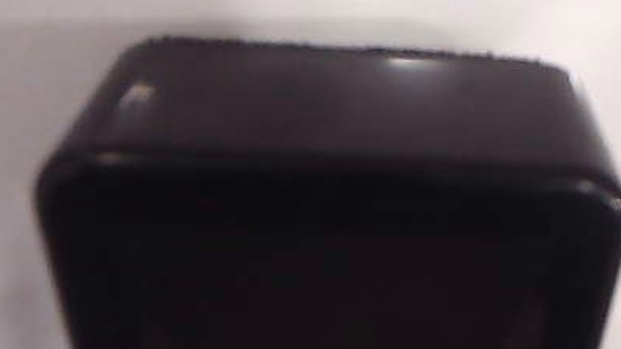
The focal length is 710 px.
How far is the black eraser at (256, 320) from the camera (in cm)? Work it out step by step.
Real size ~ 5.1 cm
Edges: (63, 312), (601, 335)
Apparent size = sqrt((601 - 63)**2 + (335 - 312)**2) = 538 px
Depth = focal length * real size / apparent size = 710 * 5.1 / 538 = 6.7 cm
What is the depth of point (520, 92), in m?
0.07
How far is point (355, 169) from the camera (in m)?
0.06
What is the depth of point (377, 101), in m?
0.07
